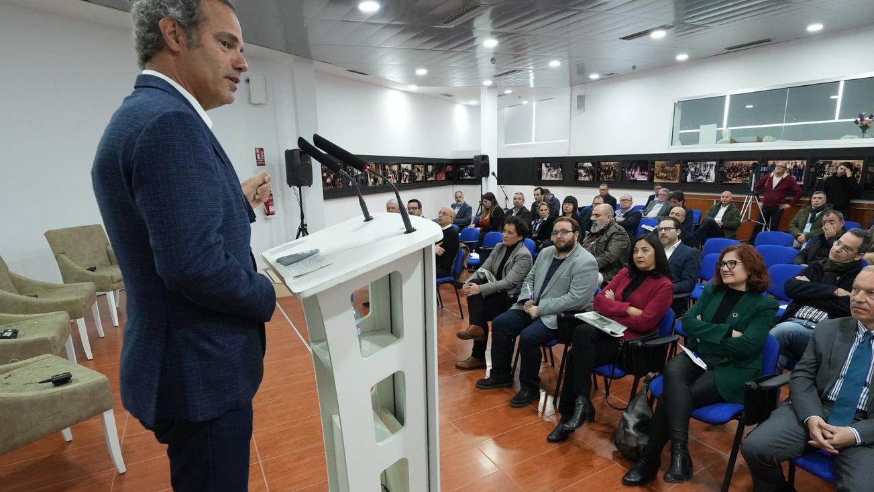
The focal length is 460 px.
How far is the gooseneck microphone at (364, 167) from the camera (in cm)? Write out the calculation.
Edge pixels: (313, 134), (413, 228)
Physical span across the view ≈ 39.2 cm
Span in the image = √((413 - 313)² + (228 - 134)²) = 137 px
Depth = focal length × physical span / span in the image = 460 × 39.2 / 137 = 131.6 cm
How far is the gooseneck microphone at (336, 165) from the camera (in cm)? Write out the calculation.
Edge pixels: (299, 138), (372, 218)
Physical span across the view ≈ 31.4 cm
Span in the image = √((372 - 299)² + (218 - 138)²) = 108 px
Depth = focal length × physical span / span in the image = 460 × 31.4 / 108 = 133.7 cm
